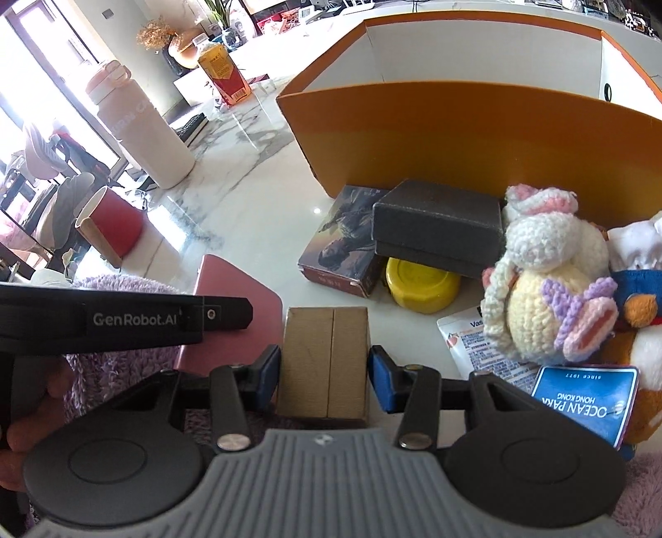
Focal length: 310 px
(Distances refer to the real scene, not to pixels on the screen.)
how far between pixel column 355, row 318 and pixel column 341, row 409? 4.1 cm
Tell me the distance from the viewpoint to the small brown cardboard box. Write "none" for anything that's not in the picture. 13.0 cm
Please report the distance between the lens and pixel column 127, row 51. 163.4 cm
